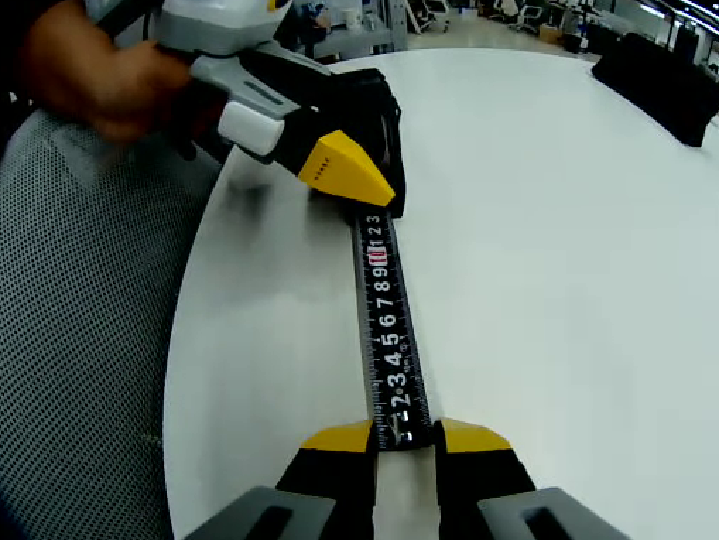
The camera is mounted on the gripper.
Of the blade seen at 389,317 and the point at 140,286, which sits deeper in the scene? The point at 140,286
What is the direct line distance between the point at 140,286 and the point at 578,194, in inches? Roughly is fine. 14 inches
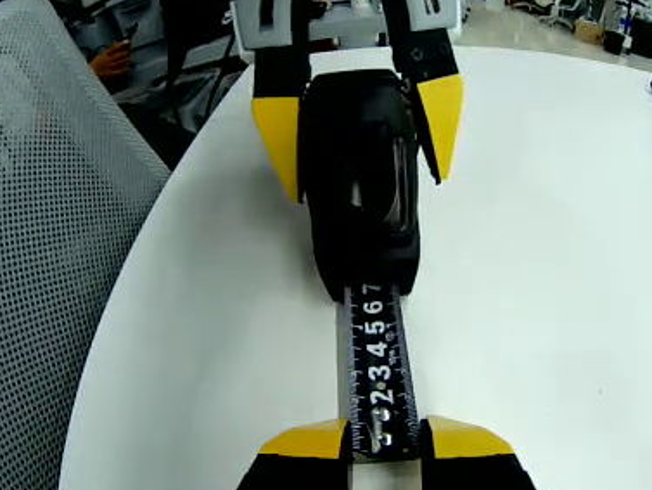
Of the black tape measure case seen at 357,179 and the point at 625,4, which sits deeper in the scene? The point at 625,4
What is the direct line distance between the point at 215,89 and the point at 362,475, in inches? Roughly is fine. 60 inches
